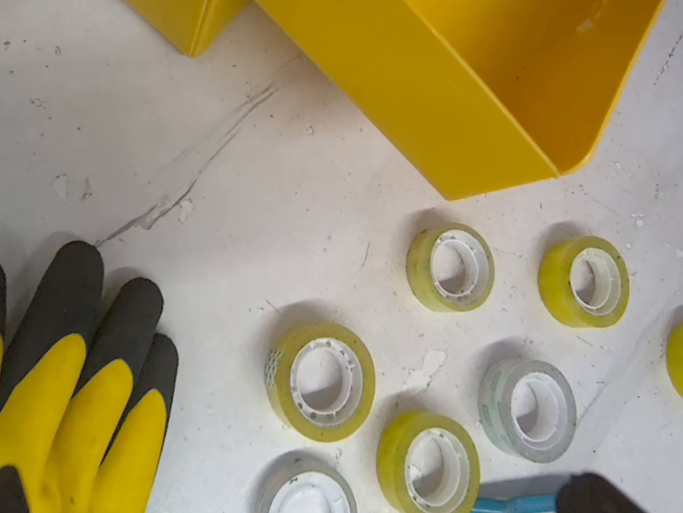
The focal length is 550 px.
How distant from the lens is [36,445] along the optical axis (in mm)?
203

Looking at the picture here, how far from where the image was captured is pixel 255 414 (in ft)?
0.859

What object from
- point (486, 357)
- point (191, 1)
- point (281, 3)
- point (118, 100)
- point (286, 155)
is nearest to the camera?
point (281, 3)

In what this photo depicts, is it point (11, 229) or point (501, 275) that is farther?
point (501, 275)

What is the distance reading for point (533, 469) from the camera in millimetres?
317

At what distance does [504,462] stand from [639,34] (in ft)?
0.685

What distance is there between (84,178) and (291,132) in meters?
0.103

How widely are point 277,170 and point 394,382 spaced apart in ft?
0.382

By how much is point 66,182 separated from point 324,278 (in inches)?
5.07

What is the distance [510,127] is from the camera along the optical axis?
0.557 ft

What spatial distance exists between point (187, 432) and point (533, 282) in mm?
205

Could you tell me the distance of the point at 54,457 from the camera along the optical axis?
20.8cm

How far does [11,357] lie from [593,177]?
333mm

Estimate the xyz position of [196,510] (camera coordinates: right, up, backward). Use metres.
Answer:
(-0.064, -0.101, -0.248)

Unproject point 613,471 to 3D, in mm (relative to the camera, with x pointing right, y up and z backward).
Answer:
(150, -110, -338)

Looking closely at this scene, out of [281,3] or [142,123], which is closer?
[281,3]

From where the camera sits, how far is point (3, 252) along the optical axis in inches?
8.88

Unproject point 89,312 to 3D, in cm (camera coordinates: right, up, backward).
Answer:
(-10.1, -2.0, -21.8)

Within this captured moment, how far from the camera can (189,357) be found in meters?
0.252

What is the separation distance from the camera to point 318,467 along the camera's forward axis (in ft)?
0.866

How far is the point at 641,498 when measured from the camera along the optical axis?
343mm

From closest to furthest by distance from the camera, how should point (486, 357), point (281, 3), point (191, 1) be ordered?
point (281, 3) < point (191, 1) < point (486, 357)

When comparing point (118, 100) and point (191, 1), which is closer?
point (191, 1)
